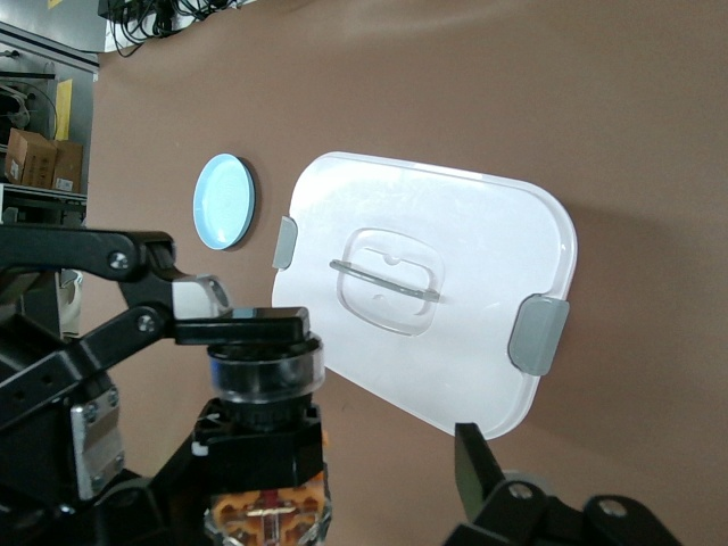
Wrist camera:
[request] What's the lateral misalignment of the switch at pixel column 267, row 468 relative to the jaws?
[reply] 0.020m left
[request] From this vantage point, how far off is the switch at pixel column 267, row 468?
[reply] 0.134m
